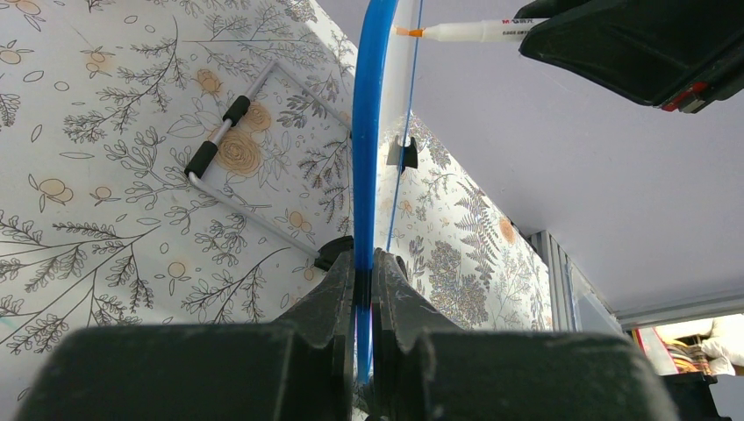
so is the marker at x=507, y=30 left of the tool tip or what No
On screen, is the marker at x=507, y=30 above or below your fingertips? Above
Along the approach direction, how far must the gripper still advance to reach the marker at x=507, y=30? 0.097 meters
